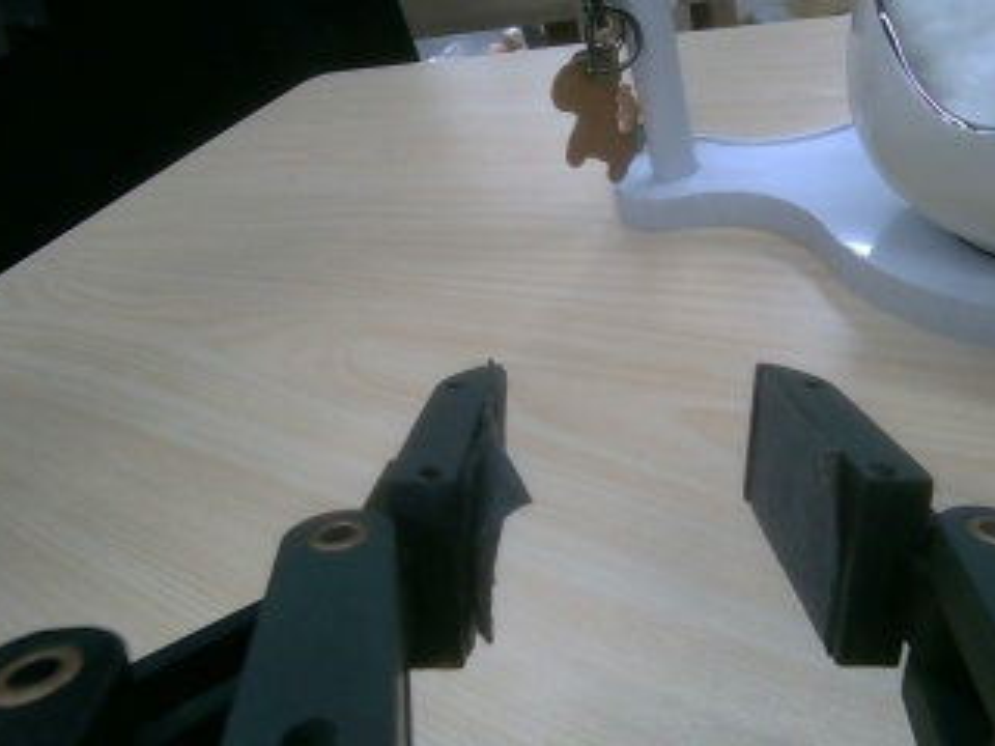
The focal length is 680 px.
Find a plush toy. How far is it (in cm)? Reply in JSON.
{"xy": [589, 94], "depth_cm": 27.0}
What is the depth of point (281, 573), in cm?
6.4
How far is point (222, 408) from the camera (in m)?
0.281
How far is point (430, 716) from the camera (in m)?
0.160
